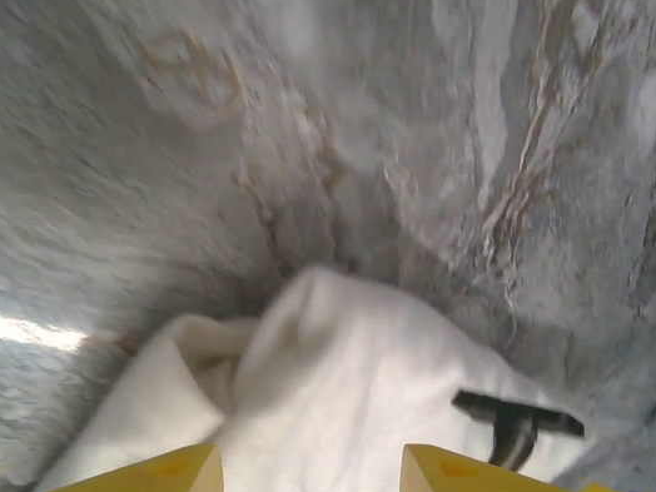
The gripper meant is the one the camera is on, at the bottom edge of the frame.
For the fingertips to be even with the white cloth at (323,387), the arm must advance 3 centimeters.
